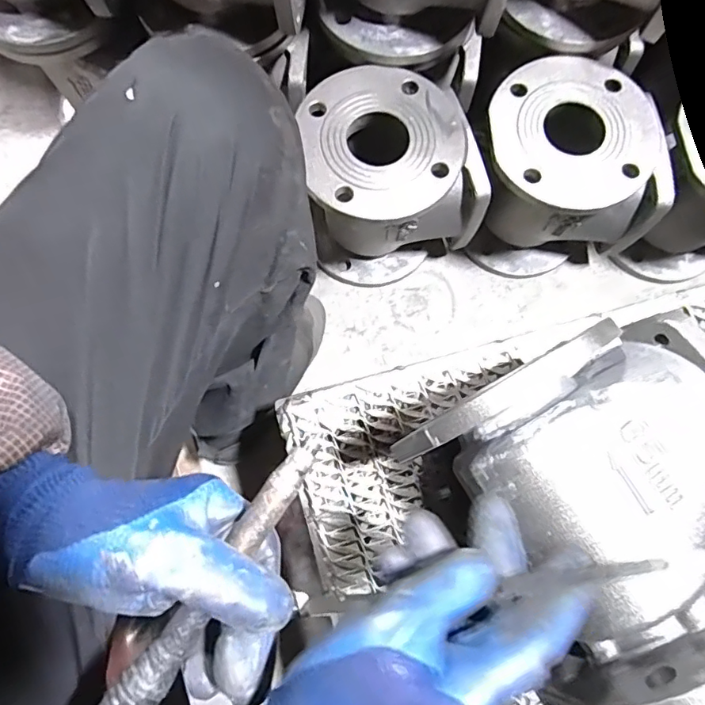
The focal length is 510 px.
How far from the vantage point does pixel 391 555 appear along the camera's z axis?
0.262m

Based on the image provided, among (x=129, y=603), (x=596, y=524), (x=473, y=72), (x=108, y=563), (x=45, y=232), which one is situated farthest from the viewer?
(x=473, y=72)

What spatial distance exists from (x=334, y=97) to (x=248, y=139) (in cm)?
30.6

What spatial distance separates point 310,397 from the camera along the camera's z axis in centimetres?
46.7

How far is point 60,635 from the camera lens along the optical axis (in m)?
0.274

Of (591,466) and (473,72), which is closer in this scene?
(591,466)

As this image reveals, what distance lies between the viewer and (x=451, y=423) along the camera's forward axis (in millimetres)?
307

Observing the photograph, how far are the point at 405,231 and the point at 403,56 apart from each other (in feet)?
0.592

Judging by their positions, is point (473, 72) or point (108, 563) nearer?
point (108, 563)

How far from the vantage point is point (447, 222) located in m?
0.601

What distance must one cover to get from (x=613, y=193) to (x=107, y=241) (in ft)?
1.565

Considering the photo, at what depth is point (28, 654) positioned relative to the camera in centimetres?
26.2

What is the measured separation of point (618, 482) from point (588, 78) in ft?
1.440

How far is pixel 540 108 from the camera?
541mm

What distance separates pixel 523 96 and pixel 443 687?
548 mm

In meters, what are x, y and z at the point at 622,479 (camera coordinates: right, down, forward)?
(0.164, 0.077, 0.311)

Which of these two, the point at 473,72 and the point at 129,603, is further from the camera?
the point at 473,72

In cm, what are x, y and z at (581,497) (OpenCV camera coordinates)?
(13.8, 8.8, 30.9)

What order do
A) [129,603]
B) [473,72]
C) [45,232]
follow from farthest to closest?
[473,72] → [45,232] → [129,603]

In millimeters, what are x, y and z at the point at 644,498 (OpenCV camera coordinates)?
(175, 88, 307)

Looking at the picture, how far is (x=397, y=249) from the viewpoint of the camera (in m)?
0.690

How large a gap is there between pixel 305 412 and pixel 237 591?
0.245 m

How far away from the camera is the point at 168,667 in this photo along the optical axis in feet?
0.784
